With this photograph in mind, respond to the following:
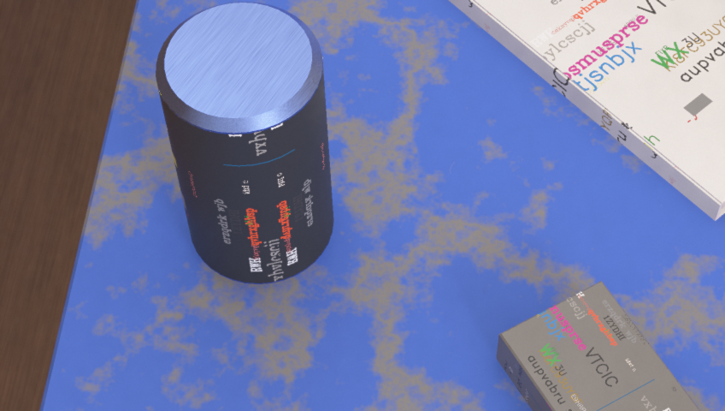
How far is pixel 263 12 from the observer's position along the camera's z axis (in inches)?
23.30

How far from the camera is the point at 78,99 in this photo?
1.524 m

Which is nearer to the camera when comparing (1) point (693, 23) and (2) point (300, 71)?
(2) point (300, 71)

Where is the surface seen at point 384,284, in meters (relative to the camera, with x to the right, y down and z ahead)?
(0.010, 0.035, 0.663)

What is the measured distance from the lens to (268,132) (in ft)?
1.863

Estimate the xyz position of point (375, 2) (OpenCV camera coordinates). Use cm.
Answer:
(0.7, -10.3, 75.4)

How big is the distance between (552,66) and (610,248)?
98 millimetres

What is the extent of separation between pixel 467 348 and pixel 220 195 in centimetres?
13.0

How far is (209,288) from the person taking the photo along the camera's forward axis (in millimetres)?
663

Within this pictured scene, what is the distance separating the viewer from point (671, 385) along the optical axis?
60.6 cm

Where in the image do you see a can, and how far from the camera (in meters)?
[249,139], 0.568 meters

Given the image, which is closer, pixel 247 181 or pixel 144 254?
pixel 247 181

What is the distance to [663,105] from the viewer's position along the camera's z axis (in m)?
0.697

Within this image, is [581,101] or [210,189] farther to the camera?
[581,101]

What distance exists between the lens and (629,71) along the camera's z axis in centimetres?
70.8

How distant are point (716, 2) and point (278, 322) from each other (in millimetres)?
272

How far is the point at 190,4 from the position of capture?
75.6 centimetres

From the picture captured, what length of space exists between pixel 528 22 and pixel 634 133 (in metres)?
0.081
